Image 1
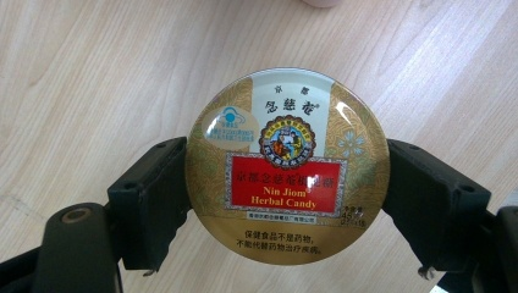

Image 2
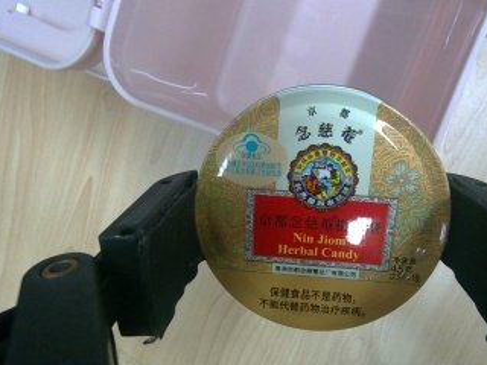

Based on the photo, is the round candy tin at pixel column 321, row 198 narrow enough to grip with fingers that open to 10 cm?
yep
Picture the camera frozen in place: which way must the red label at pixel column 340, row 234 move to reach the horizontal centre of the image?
left
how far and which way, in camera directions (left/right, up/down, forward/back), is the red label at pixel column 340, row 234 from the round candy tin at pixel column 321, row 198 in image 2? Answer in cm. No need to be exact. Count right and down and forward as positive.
(0, 1, 0)
